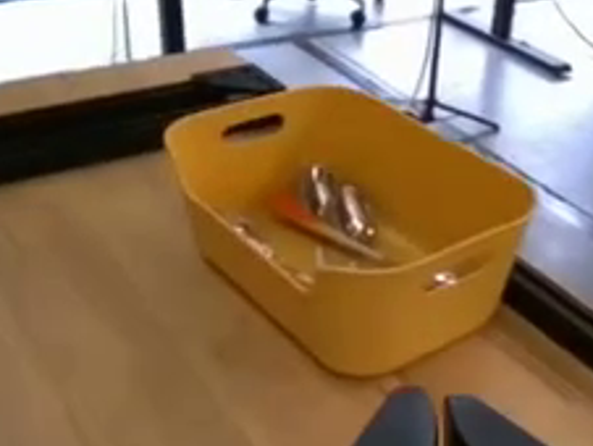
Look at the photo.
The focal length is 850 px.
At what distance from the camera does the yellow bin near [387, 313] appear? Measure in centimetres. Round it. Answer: ~42 centimetres
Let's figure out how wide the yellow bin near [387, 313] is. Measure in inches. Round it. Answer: ~9 inches
